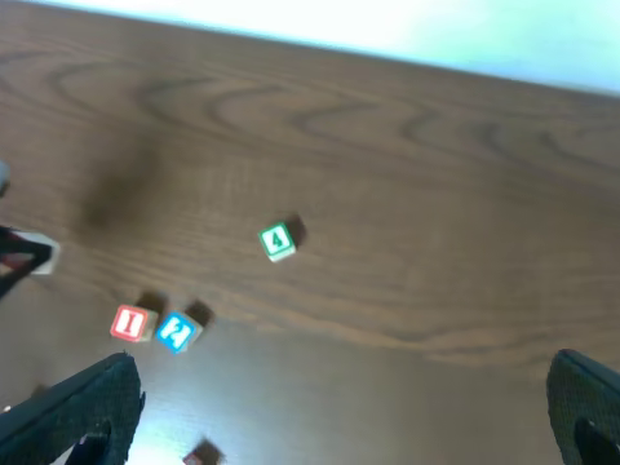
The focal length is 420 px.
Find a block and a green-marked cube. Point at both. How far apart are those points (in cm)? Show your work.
Block: at (136, 320), depth ≈ 42.2 cm
Green-marked cube: at (277, 239), depth ≈ 44.3 cm
Offset in the image plane ≈ 16.2 cm
Depth offset = 44.3 − 42.2 = 2.1 cm
Total distance = √(offset in the image plane² + depth offset²) = √(16.2² + 2.1²) = 16.3 cm
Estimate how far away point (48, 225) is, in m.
0.47
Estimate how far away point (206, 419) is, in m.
0.43
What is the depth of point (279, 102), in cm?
51.3
